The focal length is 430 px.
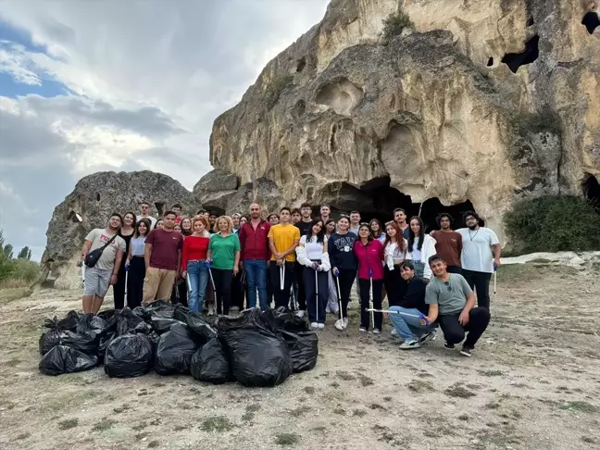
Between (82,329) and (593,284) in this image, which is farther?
(593,284)

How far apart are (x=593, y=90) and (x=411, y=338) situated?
1211 centimetres

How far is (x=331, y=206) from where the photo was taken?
72.5 ft

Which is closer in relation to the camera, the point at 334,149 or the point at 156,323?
the point at 156,323

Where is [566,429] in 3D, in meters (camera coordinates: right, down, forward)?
(2.01, 1.54, 3.27)

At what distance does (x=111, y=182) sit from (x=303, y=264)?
33.0 ft

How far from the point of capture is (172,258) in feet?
21.7

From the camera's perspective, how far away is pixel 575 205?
13781mm

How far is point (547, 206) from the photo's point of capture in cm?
1415

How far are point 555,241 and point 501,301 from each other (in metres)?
5.72

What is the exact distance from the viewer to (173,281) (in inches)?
262

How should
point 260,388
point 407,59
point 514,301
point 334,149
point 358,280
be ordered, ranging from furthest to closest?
point 334,149, point 407,59, point 514,301, point 358,280, point 260,388

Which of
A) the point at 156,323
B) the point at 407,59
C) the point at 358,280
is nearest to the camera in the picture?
the point at 156,323

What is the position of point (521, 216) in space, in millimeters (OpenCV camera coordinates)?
(7420, -294, 14508)

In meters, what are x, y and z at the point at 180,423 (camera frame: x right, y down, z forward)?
(-0.92, 1.52, 3.33)

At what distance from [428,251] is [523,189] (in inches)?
412

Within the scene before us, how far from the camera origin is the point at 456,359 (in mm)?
5004

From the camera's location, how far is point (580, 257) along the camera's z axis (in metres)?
12.6

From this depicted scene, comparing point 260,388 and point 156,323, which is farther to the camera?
point 156,323

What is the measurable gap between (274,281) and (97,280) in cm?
266

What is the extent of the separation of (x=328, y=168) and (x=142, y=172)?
29.0ft

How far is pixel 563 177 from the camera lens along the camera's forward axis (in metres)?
14.4

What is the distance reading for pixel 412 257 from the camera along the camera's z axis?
6207 mm
